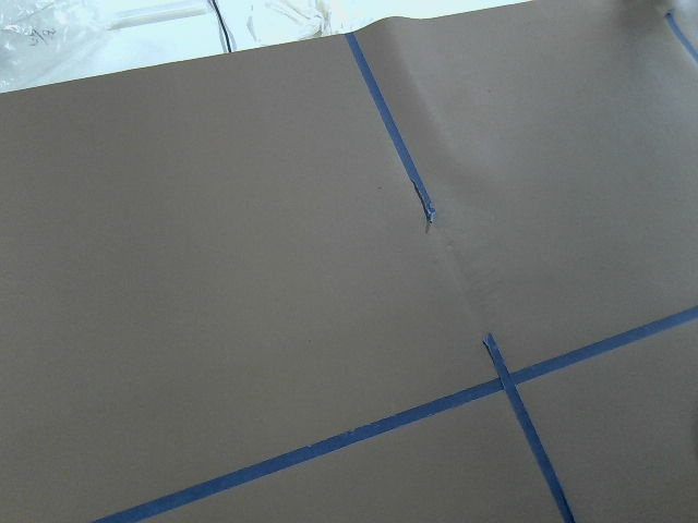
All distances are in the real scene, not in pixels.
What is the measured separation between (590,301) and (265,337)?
286 mm

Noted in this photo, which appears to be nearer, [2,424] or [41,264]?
[2,424]

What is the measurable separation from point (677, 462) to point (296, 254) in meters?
0.351

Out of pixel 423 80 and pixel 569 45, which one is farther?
pixel 569 45

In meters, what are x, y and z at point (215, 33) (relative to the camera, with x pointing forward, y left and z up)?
(0.667, 0.176, 0.305)

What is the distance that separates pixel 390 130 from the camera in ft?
1.657

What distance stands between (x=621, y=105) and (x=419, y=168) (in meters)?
0.250

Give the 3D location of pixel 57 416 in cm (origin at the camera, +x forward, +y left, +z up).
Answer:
(36.9, 21.3, -11.1)

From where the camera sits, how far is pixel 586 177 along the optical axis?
0.506 metres

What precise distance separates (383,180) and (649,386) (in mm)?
290

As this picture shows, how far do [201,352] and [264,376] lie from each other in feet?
0.175

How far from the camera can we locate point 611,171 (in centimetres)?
51.2

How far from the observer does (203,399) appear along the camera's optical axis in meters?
0.384

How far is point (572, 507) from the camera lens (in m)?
0.379

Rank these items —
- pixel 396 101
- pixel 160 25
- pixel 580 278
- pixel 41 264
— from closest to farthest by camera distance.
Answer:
1. pixel 41 264
2. pixel 580 278
3. pixel 396 101
4. pixel 160 25

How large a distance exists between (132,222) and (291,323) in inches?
6.46

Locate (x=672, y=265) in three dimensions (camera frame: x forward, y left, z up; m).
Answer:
(0.475, -0.303, -0.001)

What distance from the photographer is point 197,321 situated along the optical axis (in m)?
0.407

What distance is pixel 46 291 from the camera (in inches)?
15.94

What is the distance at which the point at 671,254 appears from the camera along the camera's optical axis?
480mm

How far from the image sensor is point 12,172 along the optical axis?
0.444 m

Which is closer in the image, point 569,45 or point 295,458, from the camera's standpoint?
point 295,458

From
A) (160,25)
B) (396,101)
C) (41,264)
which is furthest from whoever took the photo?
(160,25)
